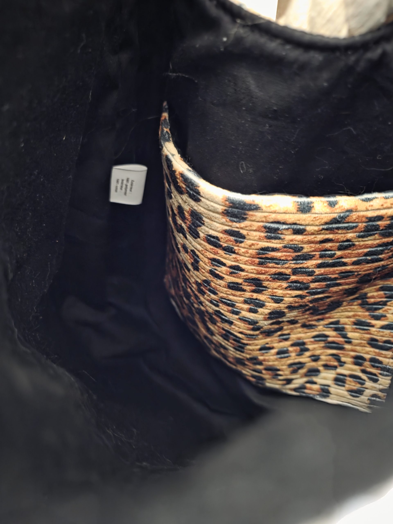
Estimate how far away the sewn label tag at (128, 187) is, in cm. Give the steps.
Endpoints: (129, 164), (129, 204)
Physical size ≈ 2.9 cm
Apparent size = 204 - 164 = 40 px
Focal length ≈ 350 px
Depth = focal length · physical size / apparent size = 350 · 2.9 / 40 = 25.4 cm
